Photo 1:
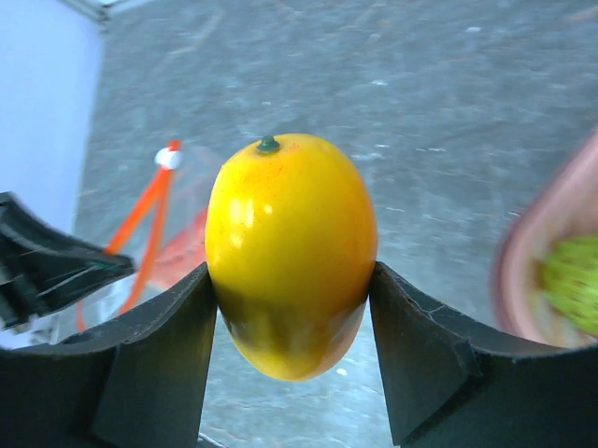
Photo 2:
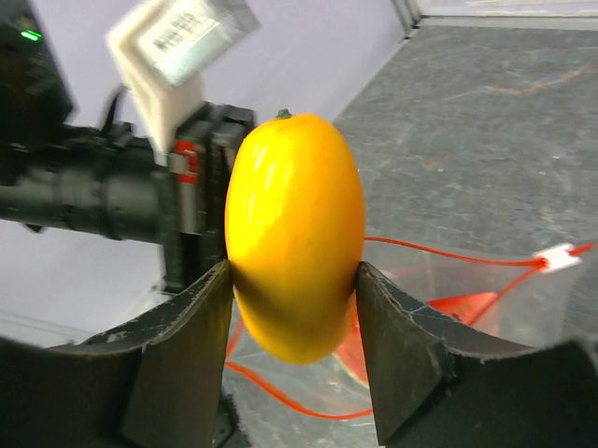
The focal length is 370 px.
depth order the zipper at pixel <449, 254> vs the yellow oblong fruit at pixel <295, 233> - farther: zipper
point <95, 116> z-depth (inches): 23
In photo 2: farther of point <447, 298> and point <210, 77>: point <210, 77>
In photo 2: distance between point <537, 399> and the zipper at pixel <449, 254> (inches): 17
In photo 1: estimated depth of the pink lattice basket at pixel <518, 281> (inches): 13
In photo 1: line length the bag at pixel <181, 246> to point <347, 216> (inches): 19
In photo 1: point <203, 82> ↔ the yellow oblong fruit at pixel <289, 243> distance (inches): 22
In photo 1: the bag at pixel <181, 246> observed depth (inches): 22
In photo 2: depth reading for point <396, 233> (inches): 19
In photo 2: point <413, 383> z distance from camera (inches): 3
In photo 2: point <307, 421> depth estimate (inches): 17
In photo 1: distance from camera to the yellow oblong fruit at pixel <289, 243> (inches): 4
